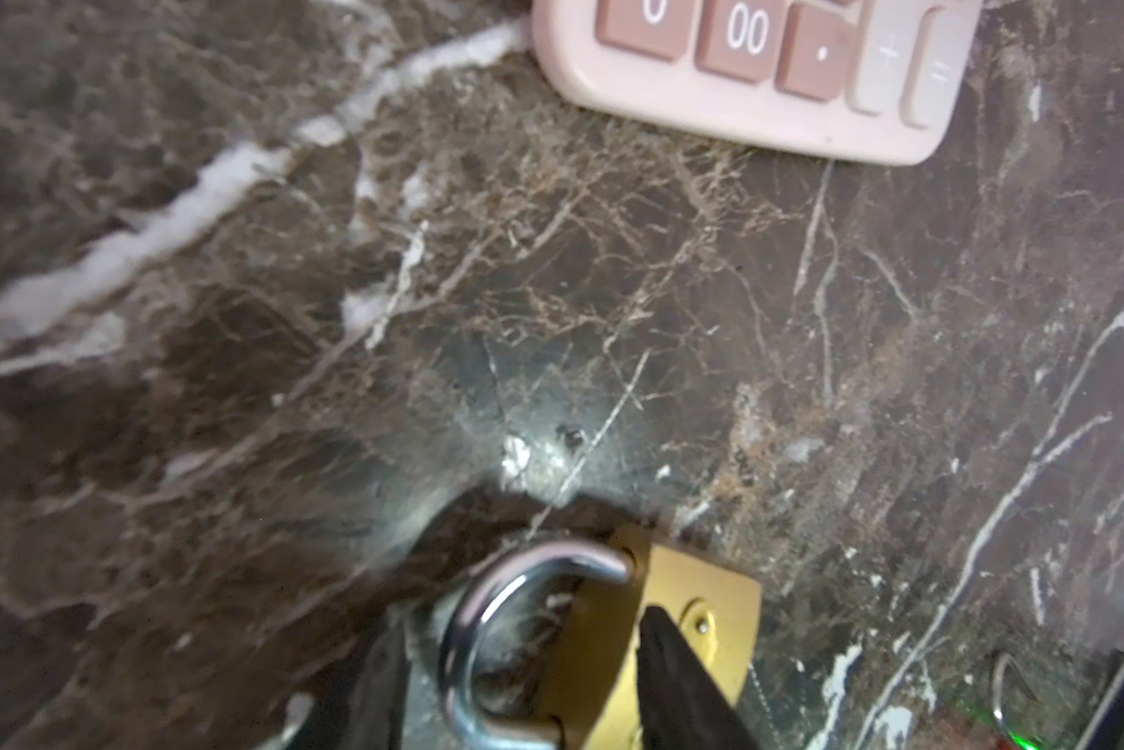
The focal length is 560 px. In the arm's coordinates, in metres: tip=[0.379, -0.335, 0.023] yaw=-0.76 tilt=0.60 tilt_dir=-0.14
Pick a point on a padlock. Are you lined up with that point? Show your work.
Padlock: at (699, 580)
Spot straight below the gripper: (498, 624)
Error right in the picture ≈ 0.041 m
Error up in the picture ≈ 0.000 m
Picture right, in the arm's axes = (cos(yaw), sin(yaw)) = (cos(-0.76), sin(-0.76)) = (0.725, -0.689)
Picture up, in the arm's axes = (-sin(yaw), cos(yaw)) = (0.689, 0.725)
Move = error right × picture right + error up × picture up = 0.041 × (0.725, -0.689) + 0.000 × (0.689, 0.725) = (0.030, -0.028) m
New position = tip + move = (0.379, -0.335) + (0.030, -0.028) = (0.409, -0.363) m
Length of the move = √(0.030² + (-0.028)²) = 0.041 m
Lined up (within 0.02 m)? 0.041 ≥ 0.02, so no
